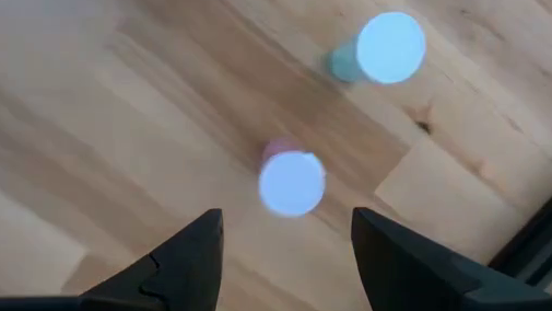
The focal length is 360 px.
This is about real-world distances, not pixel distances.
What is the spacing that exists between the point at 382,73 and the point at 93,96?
0.153 m

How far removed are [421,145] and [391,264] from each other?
147mm

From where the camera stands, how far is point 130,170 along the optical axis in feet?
0.664

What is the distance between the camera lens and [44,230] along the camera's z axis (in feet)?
0.671

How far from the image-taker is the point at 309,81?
0.201 meters

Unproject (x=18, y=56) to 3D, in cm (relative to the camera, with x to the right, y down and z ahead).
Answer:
(-14.1, -5.4, 18.6)

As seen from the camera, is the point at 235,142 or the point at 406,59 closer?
the point at 406,59

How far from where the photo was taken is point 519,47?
20.7cm

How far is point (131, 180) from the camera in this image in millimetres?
203

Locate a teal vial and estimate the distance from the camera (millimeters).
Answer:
(382,48), 136 millimeters

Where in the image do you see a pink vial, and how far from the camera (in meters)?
(292, 181), 0.140 meters

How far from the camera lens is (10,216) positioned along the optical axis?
201mm

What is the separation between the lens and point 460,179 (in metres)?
0.218

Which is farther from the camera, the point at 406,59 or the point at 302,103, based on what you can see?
the point at 302,103

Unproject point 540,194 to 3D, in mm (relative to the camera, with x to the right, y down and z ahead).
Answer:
(163, 24, 223)

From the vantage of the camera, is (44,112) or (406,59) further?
(44,112)

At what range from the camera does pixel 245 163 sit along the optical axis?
0.207m

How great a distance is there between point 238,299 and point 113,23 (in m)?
0.178

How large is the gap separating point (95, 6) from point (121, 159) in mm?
84
